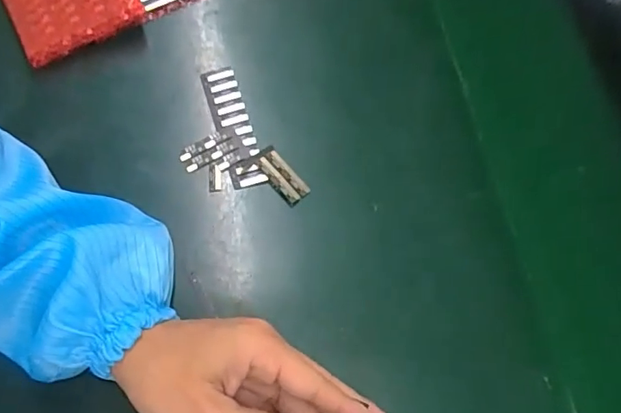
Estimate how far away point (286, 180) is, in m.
0.359
